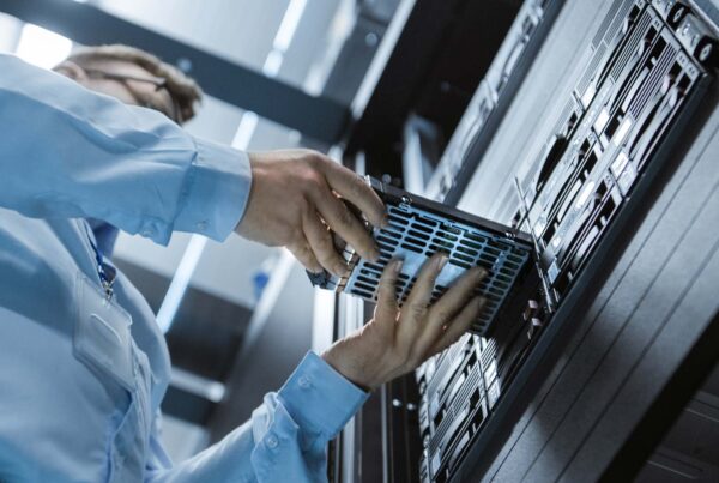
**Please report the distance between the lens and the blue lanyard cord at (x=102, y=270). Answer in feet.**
It's about 4.8 feet away.

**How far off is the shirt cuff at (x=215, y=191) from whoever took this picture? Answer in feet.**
Maybe 3.8 feet.

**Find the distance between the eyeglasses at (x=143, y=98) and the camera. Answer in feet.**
The camera is 6.0 feet from the eyeglasses at (x=143, y=98).

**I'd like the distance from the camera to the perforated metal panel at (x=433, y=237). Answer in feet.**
Estimated at 3.9 feet.

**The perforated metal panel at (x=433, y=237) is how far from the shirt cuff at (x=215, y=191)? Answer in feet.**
Just about 0.7 feet.

